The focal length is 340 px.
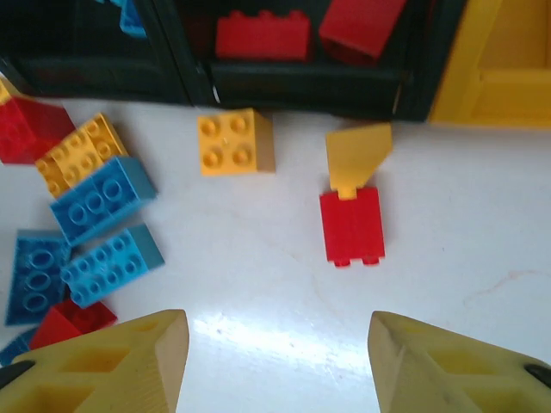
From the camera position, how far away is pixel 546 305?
17.9cm

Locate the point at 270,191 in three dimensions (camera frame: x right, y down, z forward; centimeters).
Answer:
(-0.2, -0.9, 21.0)

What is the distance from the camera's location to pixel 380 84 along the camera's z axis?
0.151 metres

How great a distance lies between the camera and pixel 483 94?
14.1cm

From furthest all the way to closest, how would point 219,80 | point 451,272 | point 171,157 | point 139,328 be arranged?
point 171,157, point 451,272, point 219,80, point 139,328

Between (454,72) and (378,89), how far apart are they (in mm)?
31

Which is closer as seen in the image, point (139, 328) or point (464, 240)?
point (139, 328)

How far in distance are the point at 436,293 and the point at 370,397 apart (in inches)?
3.01

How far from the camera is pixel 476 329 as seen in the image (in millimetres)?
188

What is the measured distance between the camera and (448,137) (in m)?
0.183

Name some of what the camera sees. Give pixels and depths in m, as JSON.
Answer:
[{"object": "red brick", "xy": [352, 225], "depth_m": 0.185}, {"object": "yellow square brick", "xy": [234, 142], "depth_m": 0.173}]

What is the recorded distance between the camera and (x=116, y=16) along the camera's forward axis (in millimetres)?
224

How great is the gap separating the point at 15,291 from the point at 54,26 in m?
0.178

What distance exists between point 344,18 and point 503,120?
0.086 metres

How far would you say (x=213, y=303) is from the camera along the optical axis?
0.743ft

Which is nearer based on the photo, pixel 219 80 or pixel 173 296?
pixel 219 80

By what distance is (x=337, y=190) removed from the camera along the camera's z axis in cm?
18.8

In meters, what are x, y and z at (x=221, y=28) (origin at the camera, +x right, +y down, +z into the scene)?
(-0.027, -0.092, 0.174)
